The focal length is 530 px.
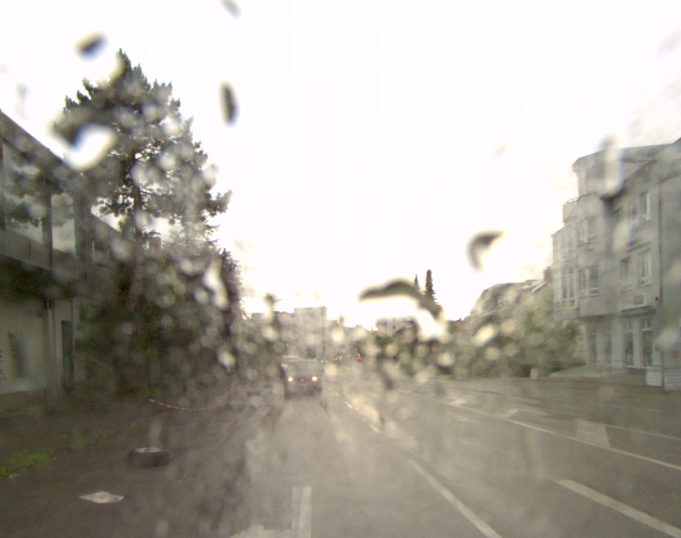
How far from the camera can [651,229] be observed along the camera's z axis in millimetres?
26792

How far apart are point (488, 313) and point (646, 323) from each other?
42.2 m

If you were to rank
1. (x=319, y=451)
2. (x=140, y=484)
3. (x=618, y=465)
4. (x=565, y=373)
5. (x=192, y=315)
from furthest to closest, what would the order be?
(x=565, y=373), (x=192, y=315), (x=319, y=451), (x=618, y=465), (x=140, y=484)

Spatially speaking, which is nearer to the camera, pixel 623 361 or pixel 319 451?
pixel 319 451

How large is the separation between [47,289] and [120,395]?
17.4 ft

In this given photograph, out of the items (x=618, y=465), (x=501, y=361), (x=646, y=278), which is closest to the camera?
(x=618, y=465)

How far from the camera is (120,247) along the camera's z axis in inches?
926

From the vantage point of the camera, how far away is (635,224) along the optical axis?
29.0 metres

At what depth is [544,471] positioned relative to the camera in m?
7.15

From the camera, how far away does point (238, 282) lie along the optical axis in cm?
2954

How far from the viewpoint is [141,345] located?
19.6 metres

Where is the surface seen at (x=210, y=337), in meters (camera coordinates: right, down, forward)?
(-6.73, 3.54, 26.53)

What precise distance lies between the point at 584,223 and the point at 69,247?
91.1 ft

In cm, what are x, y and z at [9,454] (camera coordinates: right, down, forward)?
(-567, 313, 820)

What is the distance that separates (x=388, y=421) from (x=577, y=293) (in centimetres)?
2365

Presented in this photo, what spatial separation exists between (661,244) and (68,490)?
87.7ft

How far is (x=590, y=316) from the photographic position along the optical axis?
33078 mm

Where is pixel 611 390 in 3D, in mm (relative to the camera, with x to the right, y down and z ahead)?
(10999, 5080, 21972)

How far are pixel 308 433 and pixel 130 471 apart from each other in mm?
5169

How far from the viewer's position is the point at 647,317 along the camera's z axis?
87.7 feet

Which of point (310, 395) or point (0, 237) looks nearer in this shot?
point (0, 237)

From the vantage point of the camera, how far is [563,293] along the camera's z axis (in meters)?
33.9

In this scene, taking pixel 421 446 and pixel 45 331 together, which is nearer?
pixel 421 446
